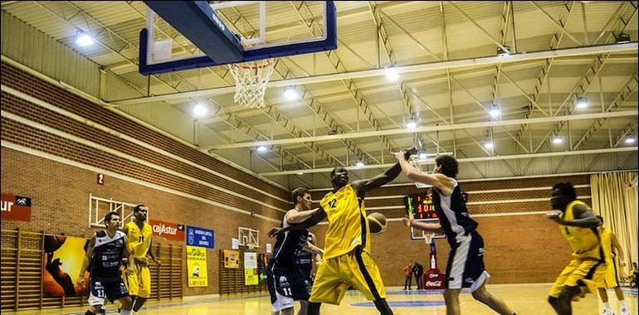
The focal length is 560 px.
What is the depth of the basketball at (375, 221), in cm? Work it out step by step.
Opposite edges: (376, 212), (376, 234)
Real size ≈ 23.8 cm
Apparent size = 234 - 212 = 22 px
Depth = focal length * real size / apparent size = 560 * 23.8 / 22 = 605.8 cm
